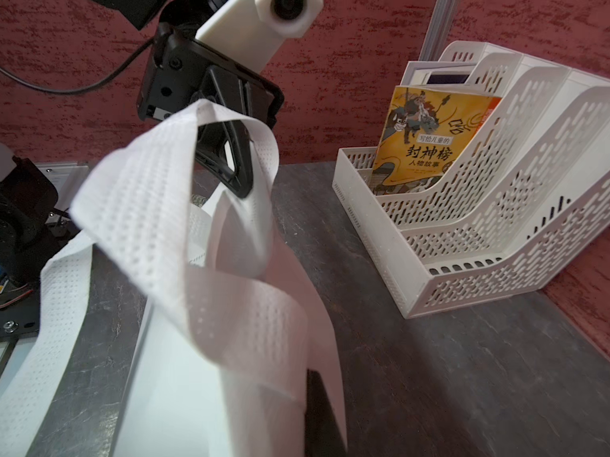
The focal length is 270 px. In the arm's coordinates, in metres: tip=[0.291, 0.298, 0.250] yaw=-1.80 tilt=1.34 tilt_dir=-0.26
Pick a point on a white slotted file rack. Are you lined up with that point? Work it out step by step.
White slotted file rack: at (502, 198)
Where the gripper would land if lowered vertically: below the image
Offset right in the image ≈ 0.308 m
Offset up in the image ≈ 0.297 m
Image right, in the arm's axes = (cos(yaw), sin(yaw)) = (cos(-1.80), sin(-1.80)) = (-0.227, -0.974)
Image up, in the arm's axes = (-sin(yaw), cos(yaw)) = (0.974, -0.227)
Move = offset right · image right + offset up · image up = 0.308 · (-0.227, -0.974) + 0.297 · (0.974, -0.227) = (0.219, -0.367) m
Target = tip + move = (0.291, 0.298) + (0.219, -0.367) = (0.510, -0.069) m
Distance to move = √(0.219² + (-0.367)²) = 0.427 m
Lined up (within 0.02 m)? 0.427 ≥ 0.02, so no
